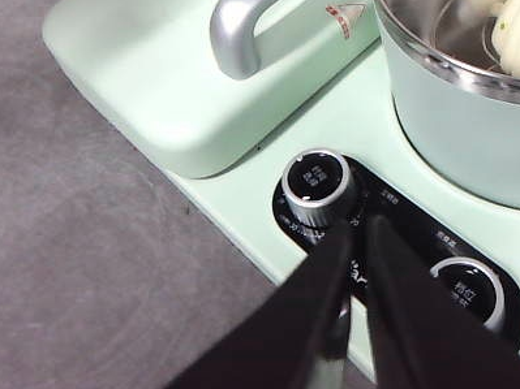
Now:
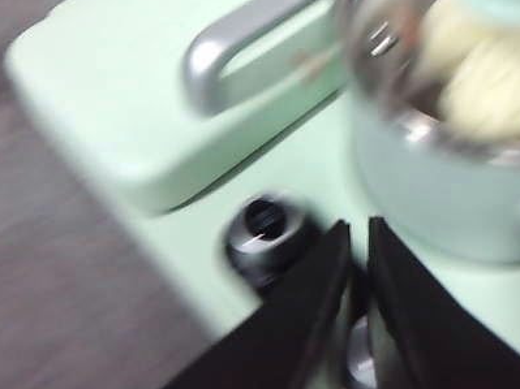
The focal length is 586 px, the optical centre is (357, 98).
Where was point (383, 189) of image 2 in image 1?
[430, 141]
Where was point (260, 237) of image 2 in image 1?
[309, 196]
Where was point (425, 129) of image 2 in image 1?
[476, 72]
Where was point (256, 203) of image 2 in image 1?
[302, 163]
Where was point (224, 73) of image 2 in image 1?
[257, 31]
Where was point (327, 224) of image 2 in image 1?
[378, 178]
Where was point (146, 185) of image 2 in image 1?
[192, 151]
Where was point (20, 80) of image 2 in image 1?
[57, 54]
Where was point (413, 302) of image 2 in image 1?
on the gripper
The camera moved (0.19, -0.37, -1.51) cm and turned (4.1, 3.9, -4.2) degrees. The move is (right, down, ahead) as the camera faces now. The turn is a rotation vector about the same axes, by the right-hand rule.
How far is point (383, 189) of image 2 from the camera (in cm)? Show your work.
Match in image 1: (430, 141)
Lens distortion: small
With the camera's turn undone = (430, 141) rotated by (-4.1, -3.9, 4.2) degrees = (385, 187)
Disparity in x = 385 - 383 = 2 px, too small to triangulate
Depth: about 28.7 cm
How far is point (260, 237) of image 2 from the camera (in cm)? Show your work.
Match in image 1: (309, 196)
Lens distortion: small
With the camera's turn undone = (309, 196) rotated by (-4.1, -3.9, 4.2) degrees = (259, 235)
Disparity in y = 235 - 237 = -2 px, too small to triangulate
Depth: about 28.1 cm
